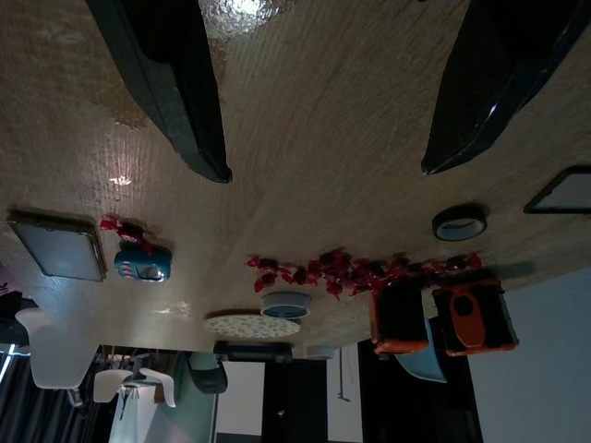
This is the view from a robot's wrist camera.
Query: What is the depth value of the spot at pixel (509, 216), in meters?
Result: roughly 0.34 meters
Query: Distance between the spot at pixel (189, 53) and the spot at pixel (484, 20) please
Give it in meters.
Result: roughly 0.06 meters
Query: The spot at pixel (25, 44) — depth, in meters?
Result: roughly 0.18 meters
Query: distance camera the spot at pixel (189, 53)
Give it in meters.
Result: roughly 0.07 meters
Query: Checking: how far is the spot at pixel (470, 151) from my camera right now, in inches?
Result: roughly 3 inches
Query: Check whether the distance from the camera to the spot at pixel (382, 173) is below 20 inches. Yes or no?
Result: yes
